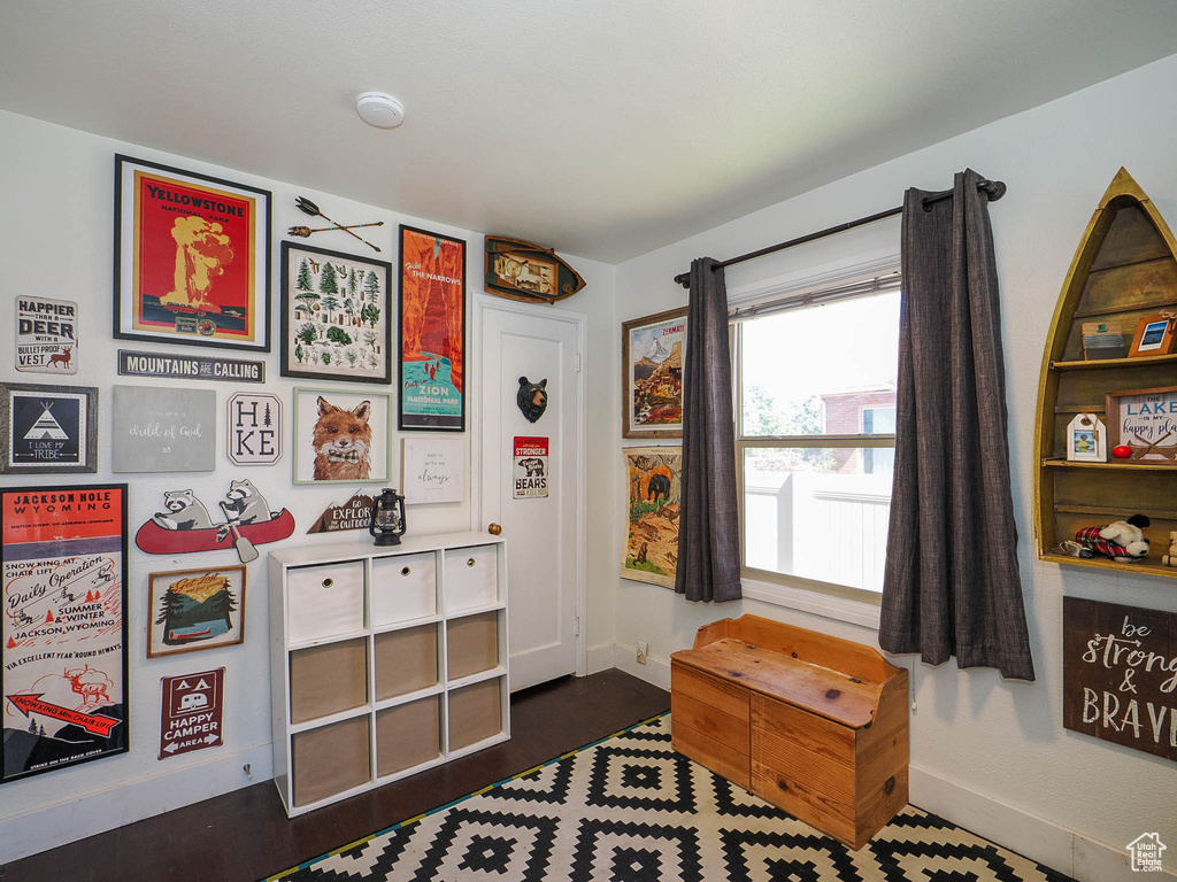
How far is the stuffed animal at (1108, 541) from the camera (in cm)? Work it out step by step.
Endpoints: (1055, 549), (1149, 525)
True size ≈ 28.1 cm
Size in the image = sqrt((1149 - 1055)^2 + (549 - 525)^2) = 97 px
Focal length ≈ 580 px
Depth = focal length * true size / size in the image = 580 * 28.1 / 97 = 168.0 cm
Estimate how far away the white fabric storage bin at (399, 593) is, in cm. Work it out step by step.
Endpoints: (403, 555), (403, 621)
True size ≈ 27.8 cm
Size in the image = 621 - 555 = 66 px
Depth = focal length * true size / size in the image = 580 * 27.8 / 66 = 244.3 cm
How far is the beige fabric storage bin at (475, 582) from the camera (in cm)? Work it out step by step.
Endpoints: (471, 547), (471, 608)
True size ≈ 27.9 cm
Size in the image = 608 - 547 = 61 px
Depth = focal length * true size / size in the image = 580 * 27.9 / 61 = 265.3 cm
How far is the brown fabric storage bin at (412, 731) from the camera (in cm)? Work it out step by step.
Endpoints: (438, 696), (379, 777)
True size ≈ 42.0 cm
Size in the image = sqrt((438 - 379)^2 + (777 - 696)^2) = 100 px
Depth = focal length * true size / size in the image = 580 * 42.0 / 100 = 243.6 cm
